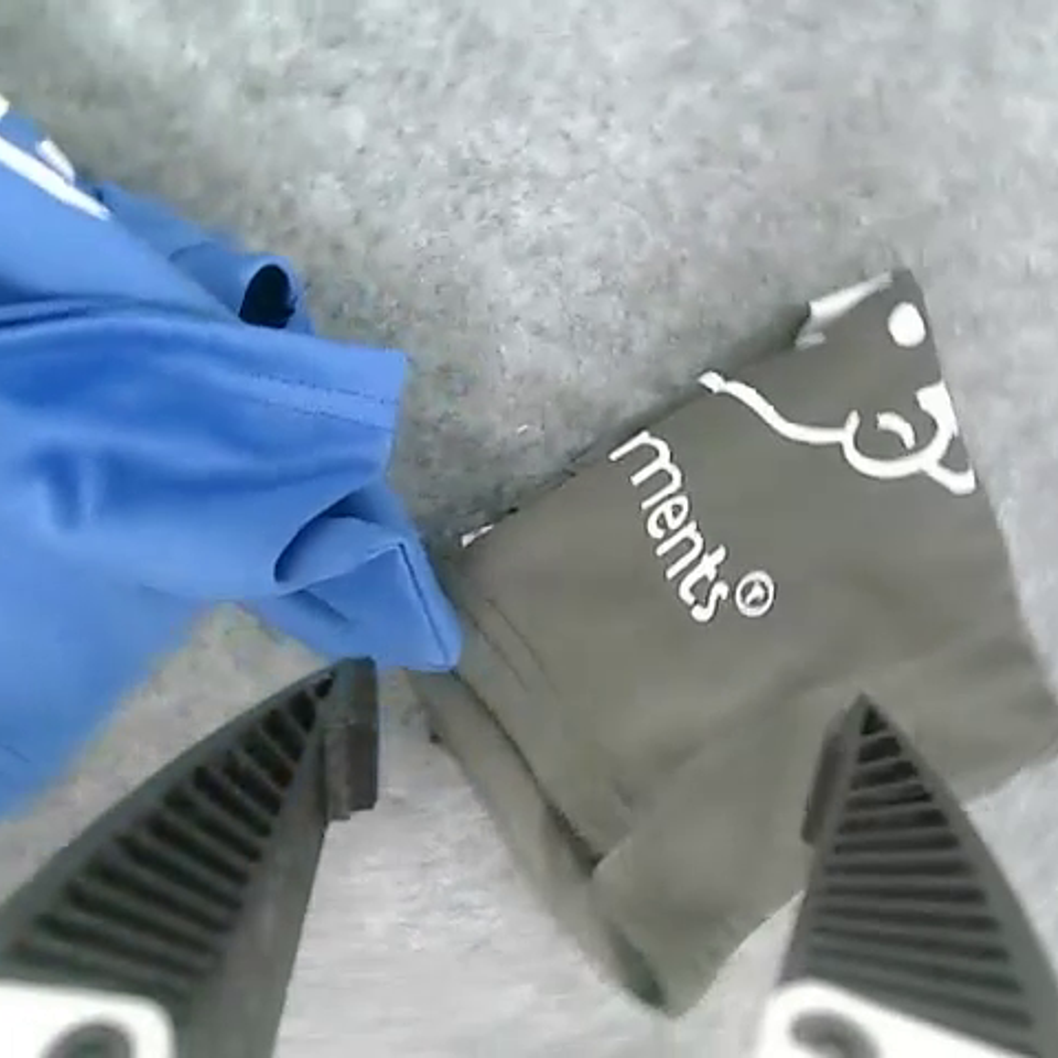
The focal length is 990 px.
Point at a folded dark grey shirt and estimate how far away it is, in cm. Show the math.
Location: (774, 640)
Endpoints: (498, 825), (984, 486)
Span in pixels = √((984 - 498)² + (825 - 486)²) = 593 px
Actual span ≈ 17.0 cm
Depth = focal length · actual span / span in pixels = 990 · 17.0 / 593 = 28.4 cm
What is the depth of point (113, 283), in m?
0.193
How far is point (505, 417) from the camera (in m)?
0.267
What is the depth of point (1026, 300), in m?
0.298
